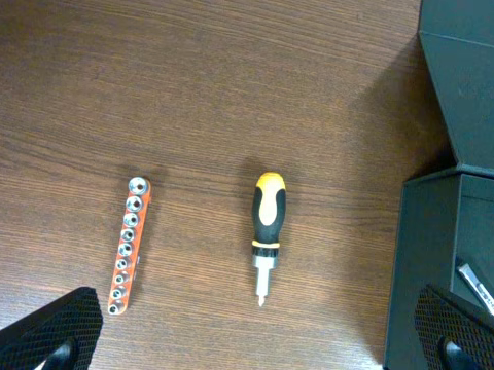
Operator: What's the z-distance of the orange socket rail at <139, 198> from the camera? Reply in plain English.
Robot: Depth: 29.4 cm.
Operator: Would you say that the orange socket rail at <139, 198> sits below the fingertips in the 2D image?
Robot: No.
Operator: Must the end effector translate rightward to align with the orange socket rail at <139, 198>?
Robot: No.
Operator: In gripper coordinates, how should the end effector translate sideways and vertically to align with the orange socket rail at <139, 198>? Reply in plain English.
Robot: Go 10.6 cm left and 6.7 cm down.
